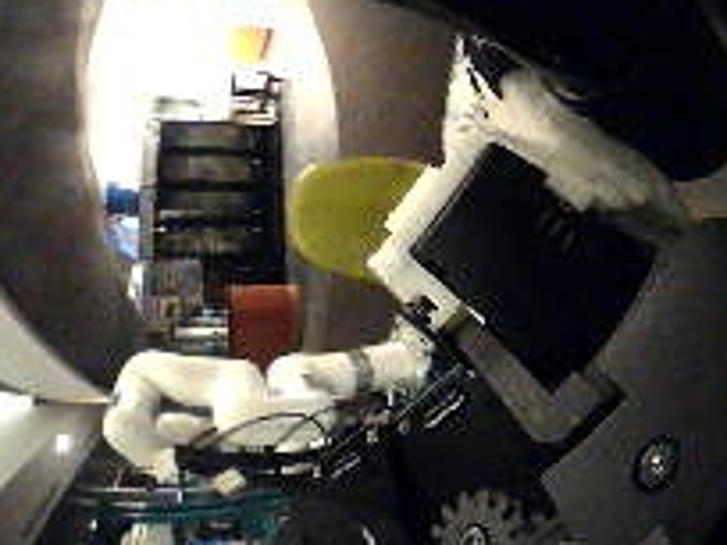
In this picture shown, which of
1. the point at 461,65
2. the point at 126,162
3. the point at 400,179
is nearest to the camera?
the point at 461,65

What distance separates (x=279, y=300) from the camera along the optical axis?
2.77 metres

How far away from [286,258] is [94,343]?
2.68 m

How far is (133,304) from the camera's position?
3.00m

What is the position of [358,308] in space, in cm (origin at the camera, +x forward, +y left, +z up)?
(234.0, 4.0, -30.6)

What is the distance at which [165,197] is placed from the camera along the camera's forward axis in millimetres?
2798

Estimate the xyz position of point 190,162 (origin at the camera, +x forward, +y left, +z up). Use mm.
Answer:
(2901, 2212, 1466)

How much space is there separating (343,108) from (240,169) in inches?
72.75

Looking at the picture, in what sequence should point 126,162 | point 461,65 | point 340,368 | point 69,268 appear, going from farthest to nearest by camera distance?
point 126,162
point 69,268
point 340,368
point 461,65

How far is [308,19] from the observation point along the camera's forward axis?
2.61 m

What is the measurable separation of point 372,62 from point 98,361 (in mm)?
4292

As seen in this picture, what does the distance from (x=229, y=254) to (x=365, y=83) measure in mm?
2758

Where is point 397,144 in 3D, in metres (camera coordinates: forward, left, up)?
(1.973, -0.289, 0.968)

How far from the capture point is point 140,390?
32.3 cm

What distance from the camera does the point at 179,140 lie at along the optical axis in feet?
9.02

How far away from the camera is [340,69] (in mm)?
2373

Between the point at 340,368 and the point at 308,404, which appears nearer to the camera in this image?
the point at 308,404

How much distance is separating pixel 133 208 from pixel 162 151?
0.93m

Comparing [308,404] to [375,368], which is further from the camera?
[375,368]

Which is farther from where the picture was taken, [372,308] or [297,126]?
[297,126]

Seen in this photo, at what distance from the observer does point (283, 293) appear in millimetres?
2849

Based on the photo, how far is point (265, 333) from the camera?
2.75m

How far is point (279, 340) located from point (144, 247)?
78.74 inches
